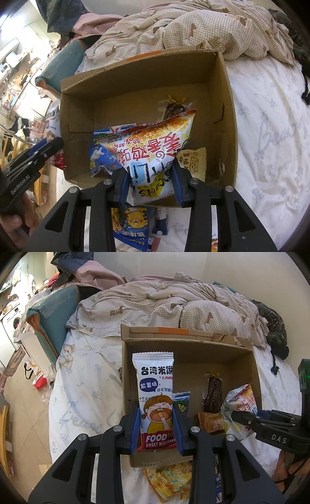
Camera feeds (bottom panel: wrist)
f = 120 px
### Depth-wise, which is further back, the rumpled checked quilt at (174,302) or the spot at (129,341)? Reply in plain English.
The rumpled checked quilt at (174,302).

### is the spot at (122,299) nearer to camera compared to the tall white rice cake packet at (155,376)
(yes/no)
no

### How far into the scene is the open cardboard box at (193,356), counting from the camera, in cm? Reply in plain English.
24.0 centimeters.

